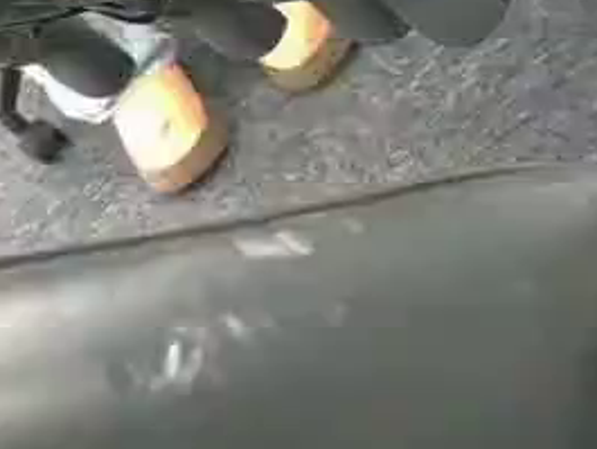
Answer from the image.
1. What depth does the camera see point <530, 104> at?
81.2cm.
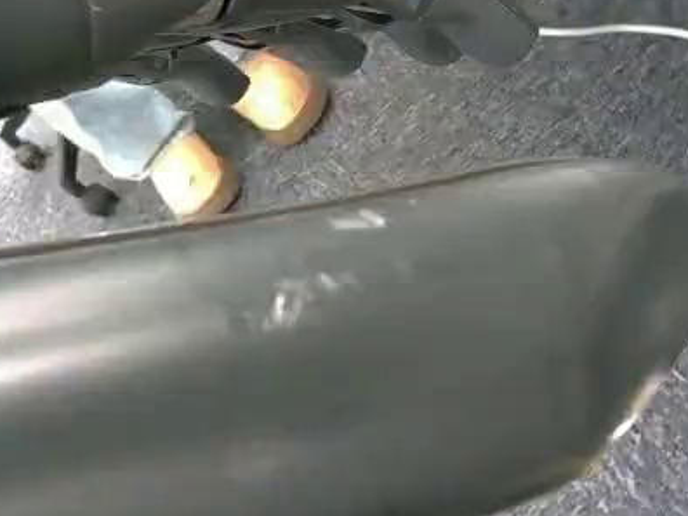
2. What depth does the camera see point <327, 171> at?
93.6cm.
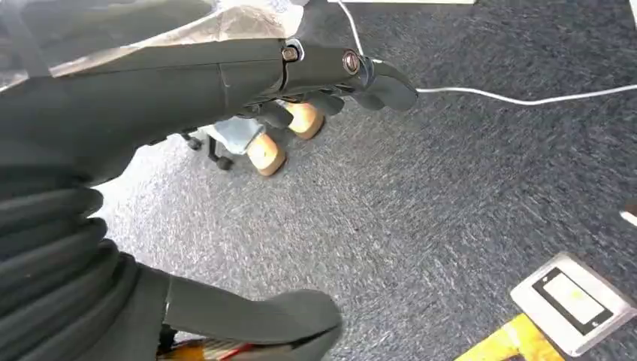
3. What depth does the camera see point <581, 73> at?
63.9cm.
